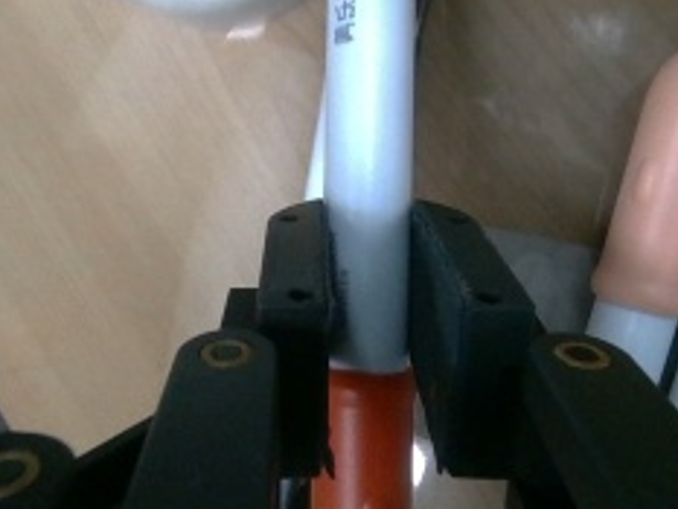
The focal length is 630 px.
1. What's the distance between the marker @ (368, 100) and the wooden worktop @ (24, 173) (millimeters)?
roughly 120mm
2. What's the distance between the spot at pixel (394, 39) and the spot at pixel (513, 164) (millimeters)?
roughly 53mm
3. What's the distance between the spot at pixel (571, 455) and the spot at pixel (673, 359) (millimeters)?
roughly 77mm
